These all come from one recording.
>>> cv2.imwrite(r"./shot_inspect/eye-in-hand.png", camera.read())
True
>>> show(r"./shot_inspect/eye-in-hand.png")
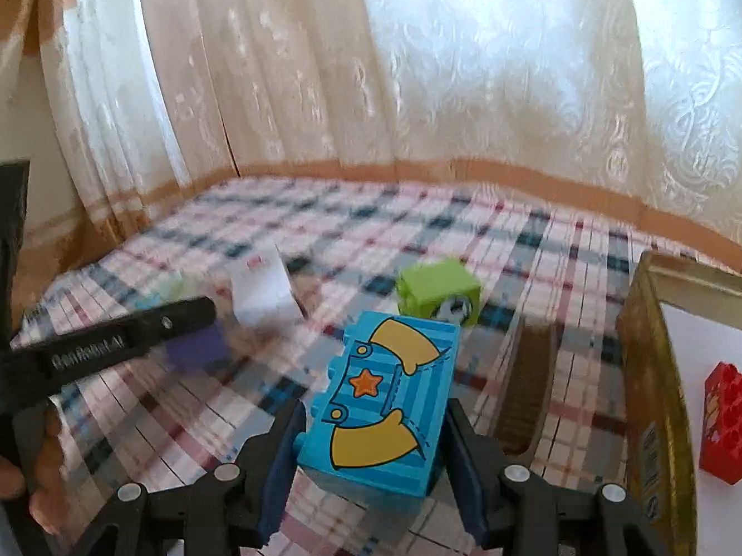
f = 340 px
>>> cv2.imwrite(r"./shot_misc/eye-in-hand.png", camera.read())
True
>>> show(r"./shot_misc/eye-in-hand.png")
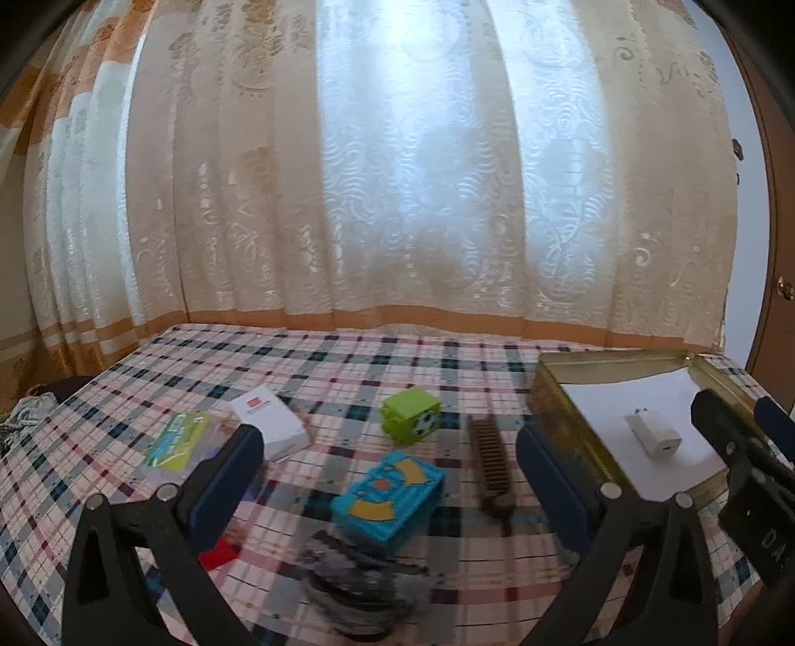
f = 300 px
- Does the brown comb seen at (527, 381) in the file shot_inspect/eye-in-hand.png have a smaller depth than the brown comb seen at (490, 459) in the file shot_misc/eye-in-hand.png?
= Yes.
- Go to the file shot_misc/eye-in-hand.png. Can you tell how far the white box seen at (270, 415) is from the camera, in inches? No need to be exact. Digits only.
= 9
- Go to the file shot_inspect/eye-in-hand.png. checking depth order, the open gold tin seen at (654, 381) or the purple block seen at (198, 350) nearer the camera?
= open gold tin
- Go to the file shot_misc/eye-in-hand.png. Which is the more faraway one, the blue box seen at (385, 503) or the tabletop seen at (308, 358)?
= tabletop
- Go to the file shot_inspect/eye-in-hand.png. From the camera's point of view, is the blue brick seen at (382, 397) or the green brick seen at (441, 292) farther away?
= green brick
